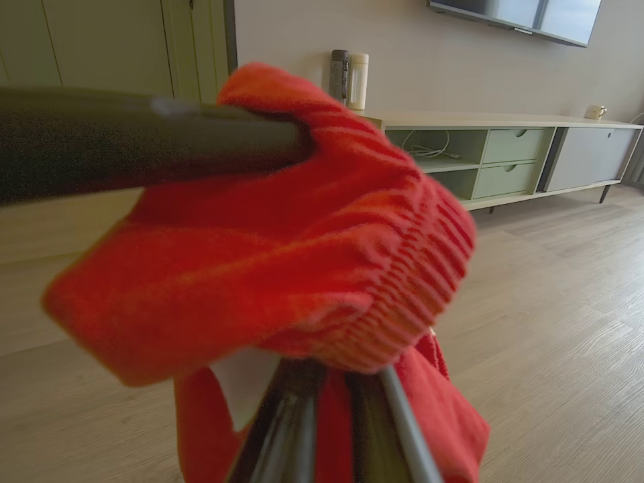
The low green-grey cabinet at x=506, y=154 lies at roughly 136.1 cm from the camera.
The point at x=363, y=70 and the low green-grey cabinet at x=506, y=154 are 68.8 cm apart.
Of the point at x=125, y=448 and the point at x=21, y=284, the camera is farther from the point at x=21, y=284.
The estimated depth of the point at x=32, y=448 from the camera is 62.6 cm.
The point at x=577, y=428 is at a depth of 66.0 cm.
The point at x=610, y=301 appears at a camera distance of 108.5 cm.
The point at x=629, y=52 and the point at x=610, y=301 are 209.7 cm apart.
